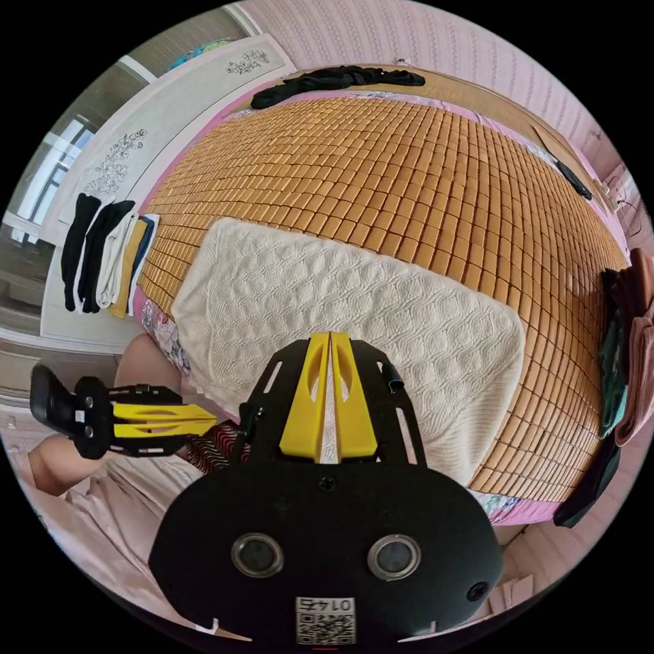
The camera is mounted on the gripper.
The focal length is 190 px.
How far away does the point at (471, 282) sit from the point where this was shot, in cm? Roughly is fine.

About 20 cm from the camera.

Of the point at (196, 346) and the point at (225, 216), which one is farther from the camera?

I think the point at (225, 216).

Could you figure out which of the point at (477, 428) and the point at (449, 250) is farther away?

The point at (449, 250), it's more distant.

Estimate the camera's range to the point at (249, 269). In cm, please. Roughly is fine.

22 cm, roughly.

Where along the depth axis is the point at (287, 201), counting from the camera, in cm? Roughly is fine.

28 cm or so.

